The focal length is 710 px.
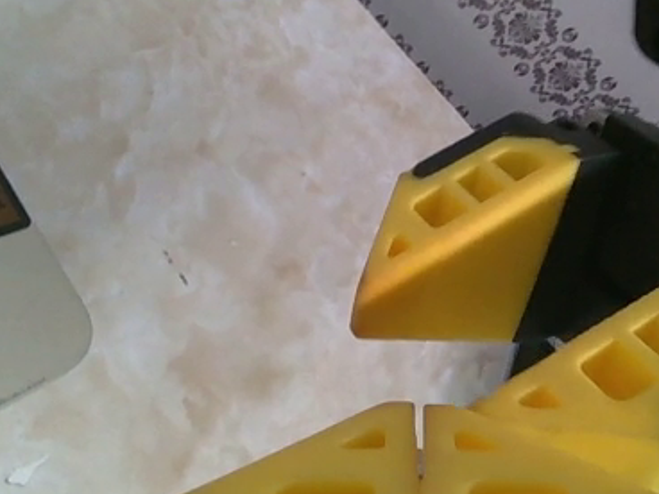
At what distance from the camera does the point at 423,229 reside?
15.3 centimetres

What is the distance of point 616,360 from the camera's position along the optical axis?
0.396ft

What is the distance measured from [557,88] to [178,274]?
0.420m

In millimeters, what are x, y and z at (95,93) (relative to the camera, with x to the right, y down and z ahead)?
(-123, -82, 384)

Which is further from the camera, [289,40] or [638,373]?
[289,40]

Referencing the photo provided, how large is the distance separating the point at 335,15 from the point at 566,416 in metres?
0.492

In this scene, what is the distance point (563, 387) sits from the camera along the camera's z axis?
0.117m

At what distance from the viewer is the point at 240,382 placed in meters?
0.369

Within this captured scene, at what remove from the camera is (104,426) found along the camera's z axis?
319 millimetres

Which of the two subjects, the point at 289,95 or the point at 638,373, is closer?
the point at 638,373

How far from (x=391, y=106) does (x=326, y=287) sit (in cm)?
18.9

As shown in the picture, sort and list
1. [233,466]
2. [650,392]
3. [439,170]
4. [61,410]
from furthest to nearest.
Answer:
[233,466]
[61,410]
[439,170]
[650,392]

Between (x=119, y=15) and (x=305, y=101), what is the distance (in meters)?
0.133

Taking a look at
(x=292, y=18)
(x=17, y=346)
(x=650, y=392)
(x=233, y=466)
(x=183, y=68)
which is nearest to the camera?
(x=650, y=392)

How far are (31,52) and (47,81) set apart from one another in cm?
1.7

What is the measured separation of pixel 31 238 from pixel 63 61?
17.2 cm

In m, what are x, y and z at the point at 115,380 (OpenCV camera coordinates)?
(-0.093, 0.058, 0.330)

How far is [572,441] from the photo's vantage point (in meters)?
0.111

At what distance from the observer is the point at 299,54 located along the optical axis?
50.5 centimetres

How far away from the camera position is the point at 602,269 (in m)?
0.185

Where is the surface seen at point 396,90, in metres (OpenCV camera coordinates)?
(0.055, -0.128, 0.566)

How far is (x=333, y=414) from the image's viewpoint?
396mm

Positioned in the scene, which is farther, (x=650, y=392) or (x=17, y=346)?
(x=17, y=346)
